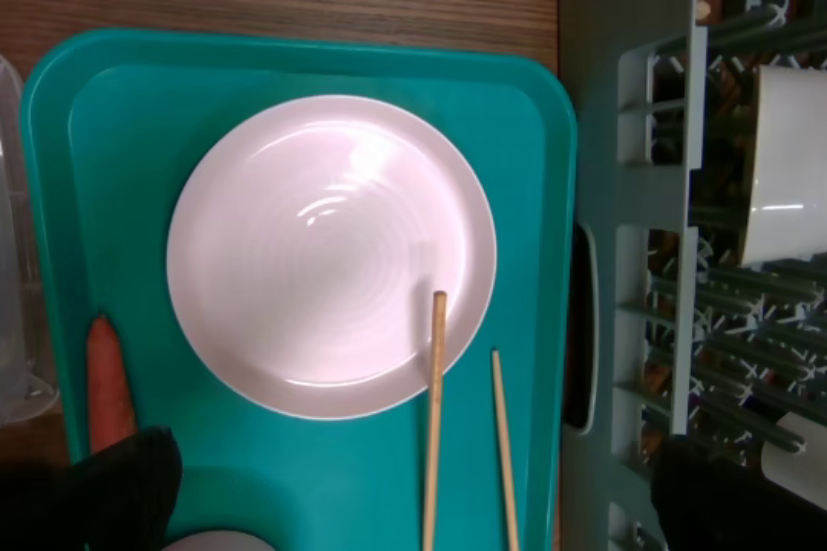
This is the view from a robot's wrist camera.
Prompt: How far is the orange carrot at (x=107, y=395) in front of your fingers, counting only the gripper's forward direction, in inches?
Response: 5.4 inches.

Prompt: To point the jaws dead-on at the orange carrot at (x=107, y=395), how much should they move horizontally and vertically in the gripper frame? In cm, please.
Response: 16.5 centimetres to the left / 10.0 centimetres down.

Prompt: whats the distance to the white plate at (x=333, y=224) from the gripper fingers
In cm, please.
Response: 21.6 centimetres.

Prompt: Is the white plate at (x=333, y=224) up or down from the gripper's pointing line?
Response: Down.

